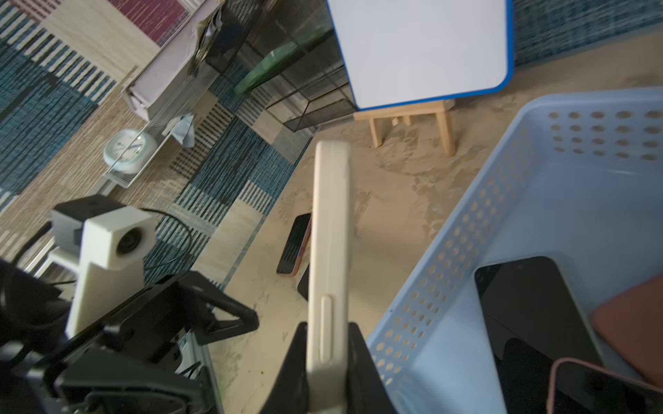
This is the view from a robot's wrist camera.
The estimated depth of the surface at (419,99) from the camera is 36.8 centimetres.
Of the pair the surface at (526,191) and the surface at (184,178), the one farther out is the surface at (184,178).
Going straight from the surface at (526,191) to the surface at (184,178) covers 80.7 centimetres.
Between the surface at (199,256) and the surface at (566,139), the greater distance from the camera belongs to the surface at (199,256).
